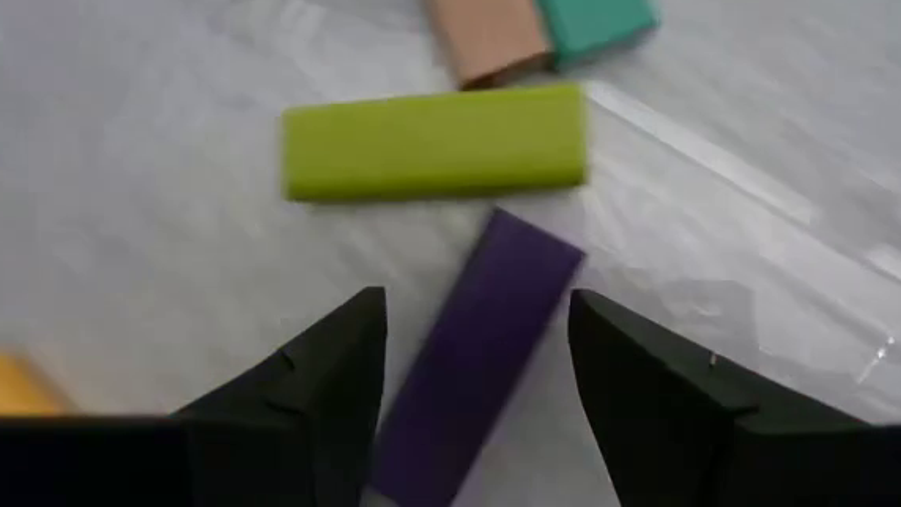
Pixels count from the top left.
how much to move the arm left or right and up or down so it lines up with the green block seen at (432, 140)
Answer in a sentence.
The planar move that aligns the end effector with the green block seen at (432, 140) is 0.4 in to the left and 1.2 in up.

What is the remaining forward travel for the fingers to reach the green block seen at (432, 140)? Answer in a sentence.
Ignoring sideways offset, the green block seen at (432, 140) is ahead of the fingertips along the approach axis by 1.2 in.

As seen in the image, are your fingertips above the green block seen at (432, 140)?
No.

